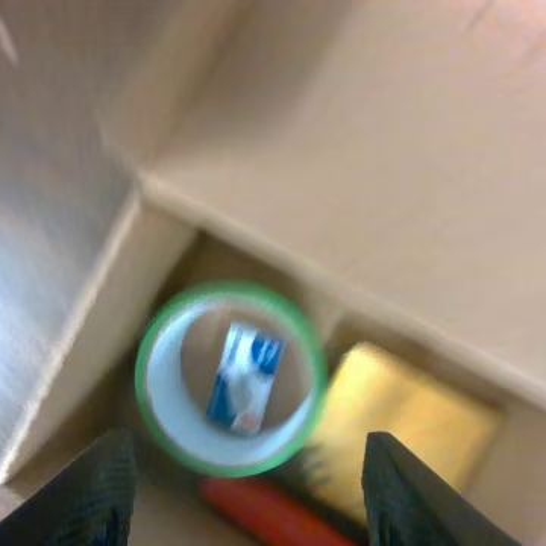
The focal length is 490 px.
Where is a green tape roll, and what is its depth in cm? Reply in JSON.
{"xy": [226, 455], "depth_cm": 23.5}
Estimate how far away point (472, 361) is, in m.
0.161
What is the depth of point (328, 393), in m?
0.253
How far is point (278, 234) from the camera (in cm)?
16.8
